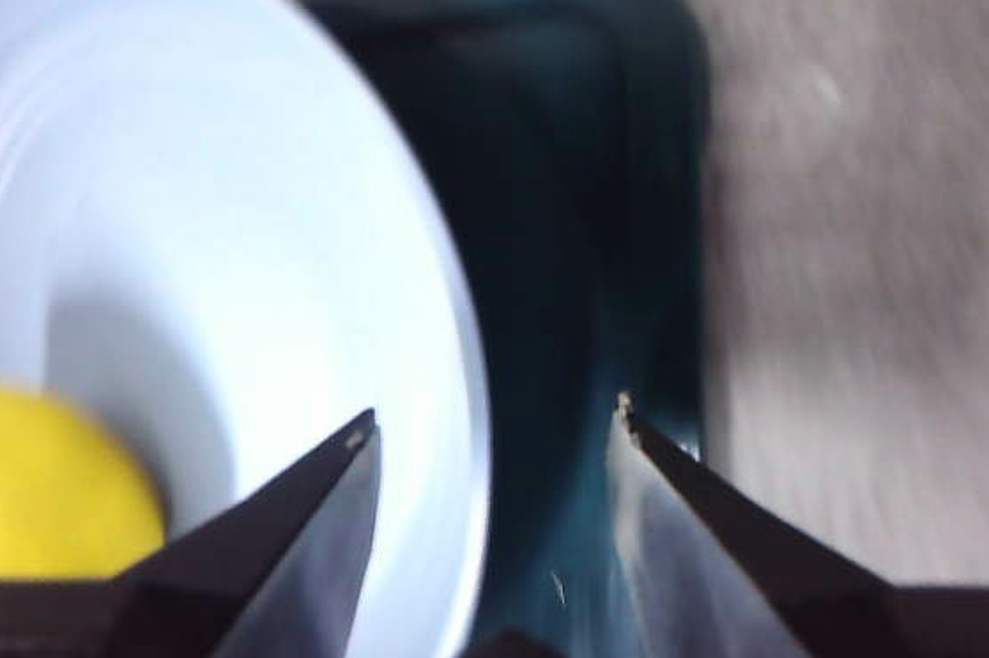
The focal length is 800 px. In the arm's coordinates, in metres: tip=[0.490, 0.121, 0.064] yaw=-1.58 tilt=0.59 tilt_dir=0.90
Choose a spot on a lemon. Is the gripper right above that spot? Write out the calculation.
Lemon: at (32, 494)
Going straight down, the gripper lands at: (586, 425)
Gap right in the image: about -0.120 m
Gap up in the image: about -0.022 m
Image right, in the arm's axes = (cos(yaw), sin(yaw)) = (cos(-1.58), sin(-1.58)) = (-0.009, -1.000)
Image up, in the arm's axes = (-sin(yaw), cos(yaw)) = (1.000, -0.009)
Move = gap right * image right + gap up * image up = -0.120 * (-0.009, -1.000) + (-0.022) * (1.000, -0.009) = (-0.021, 0.120) m
New position = tip + move = (0.490, 0.121) + (-0.021, 0.120) = (0.469, 0.241) m
Length of the move = sqrt((-0.021)^2 + 0.120^2) = 0.122 m
Lined up (within 0.02 m)? 0.122 >= 0.02, so no
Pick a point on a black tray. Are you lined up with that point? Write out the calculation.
Black tray: at (540, 75)
Going straight down, the gripper lands at: (586, 425)
Gap right in the image: about -0.008 m
Gap up in the image: about 0.067 m
Image right, in the arm's axes = (cos(yaw), sin(yaw)) = (cos(-1.58), sin(-1.58)) = (-0.009, -1.000)
Image up, in the arm's axes = (-sin(yaw), cos(yaw)) = (1.000, -0.009)
Move = gap right * image right + gap up * image up = -0.008 * (-0.009, -1.000) + 0.067 * (1.000, -0.009) = (0.067, 0.007) m
New position = tip + move = (0.490, 0.121) + (0.067, 0.007) = (0.557, 0.128) m
Length of the move = sqrt(0.067^2 + 0.007^2) = 0.067 m
Lined up (within 0.02 m)? 0.067 >= 0.02, so no
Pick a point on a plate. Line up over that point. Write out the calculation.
Plate: at (186, 234)
Going straight down, the gripper lands at: (586, 425)
Gap right in the image: about -0.097 m
Gap up in the image: about 0.037 m
Image right, in the arm's axes = (cos(yaw), sin(yaw)) = (cos(-1.58), sin(-1.58)) = (-0.009, -1.000)
Image up, in the arm's axes = (-sin(yaw), cos(yaw)) = (1.000, -0.009)
Move = gap right * image right + gap up * image up = -0.097 * (-0.009, -1.000) + 0.037 * (1.000, -0.009) = (0.038, 0.097) m
New position = tip + move = (0.490, 0.121) + (0.038, 0.097) = (0.528, 0.218) m
Length of the move = sqrt(0.038^2 + 0.097^2) = 0.104 m
Lined up to begin with (within 0.02 m)? 0.104 >= 0.02, so no
